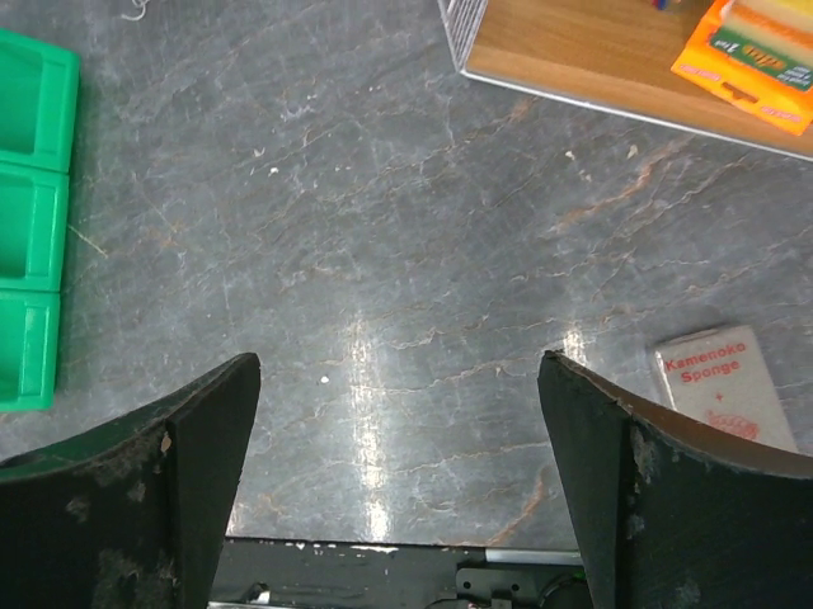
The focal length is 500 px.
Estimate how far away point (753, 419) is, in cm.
34.8
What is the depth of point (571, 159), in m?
0.403
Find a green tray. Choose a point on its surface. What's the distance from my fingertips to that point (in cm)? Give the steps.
Where the fingertips would meet: pixel (396, 366), depth ≈ 14.9 cm
Green tray: pixel (20, 196), depth ≈ 54.3 cm
Forward = object depth − fingertip depth = 54.3 − 14.9 = 39.4 cm
Right of the fingertips ≈ -42.2 cm
Down from the fingertips ≈ -13.9 cm
Straight-line distance = √(forward² + right² + down²) = √(39.4² + (-42.2)² + (-13.9)²) = 59.4 cm
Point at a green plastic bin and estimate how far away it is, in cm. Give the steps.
Position in the image: (38, 70)
Edge pixels: (40, 42), (40, 166)
Apparent span = 166 − 42 = 124 px
Physical span ≈ 11.8 cm
Depth = focal length × physical span ÷ apparent span = 500 × 11.8 ÷ 124 = 47.6 cm
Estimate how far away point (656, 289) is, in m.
0.388
